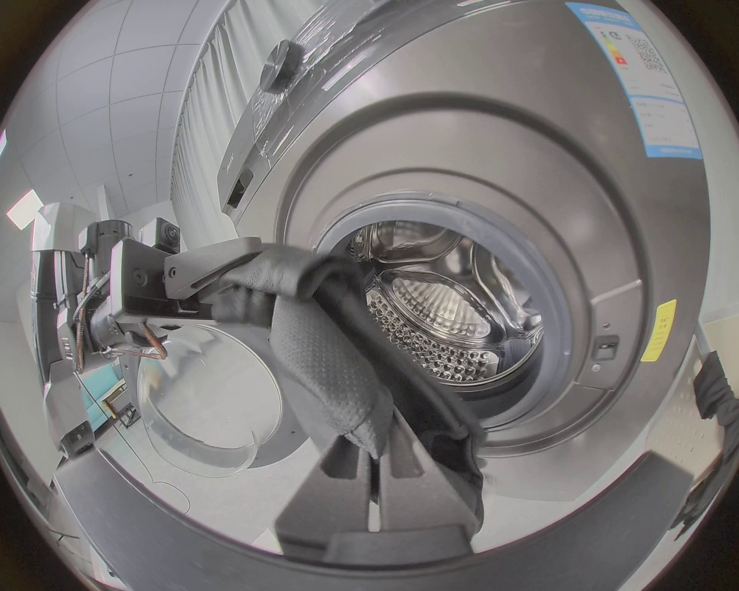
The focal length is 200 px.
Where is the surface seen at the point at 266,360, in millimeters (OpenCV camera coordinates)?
(-179, 114, 311)

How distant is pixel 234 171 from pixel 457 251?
1.493ft

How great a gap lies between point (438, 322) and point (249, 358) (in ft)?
1.538

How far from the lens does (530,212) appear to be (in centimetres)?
10.6

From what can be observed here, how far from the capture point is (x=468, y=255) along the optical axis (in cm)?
41.1

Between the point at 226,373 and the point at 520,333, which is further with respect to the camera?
the point at 520,333

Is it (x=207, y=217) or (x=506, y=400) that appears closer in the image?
(x=506, y=400)

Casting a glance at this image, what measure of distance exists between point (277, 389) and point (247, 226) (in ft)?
0.968

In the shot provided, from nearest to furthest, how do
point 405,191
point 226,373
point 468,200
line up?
1. point 468,200
2. point 405,191
3. point 226,373

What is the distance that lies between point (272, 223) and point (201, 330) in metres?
0.209

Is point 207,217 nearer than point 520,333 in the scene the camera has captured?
No

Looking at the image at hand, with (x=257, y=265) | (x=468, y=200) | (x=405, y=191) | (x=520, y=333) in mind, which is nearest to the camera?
(x=257, y=265)

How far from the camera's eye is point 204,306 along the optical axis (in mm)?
132

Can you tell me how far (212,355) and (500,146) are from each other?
17.43 inches

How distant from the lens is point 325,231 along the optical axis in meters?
0.212

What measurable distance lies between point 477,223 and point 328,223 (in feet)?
0.479

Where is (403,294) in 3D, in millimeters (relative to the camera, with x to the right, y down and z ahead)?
(97, -1, 581)

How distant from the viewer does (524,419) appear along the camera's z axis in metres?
0.168

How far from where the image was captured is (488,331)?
18.65 inches

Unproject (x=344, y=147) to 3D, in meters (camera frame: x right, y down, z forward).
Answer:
(-0.023, -0.132, 0.154)

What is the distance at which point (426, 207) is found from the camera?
0.463ft

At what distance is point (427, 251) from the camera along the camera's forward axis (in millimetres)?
475

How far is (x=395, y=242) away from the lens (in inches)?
20.61
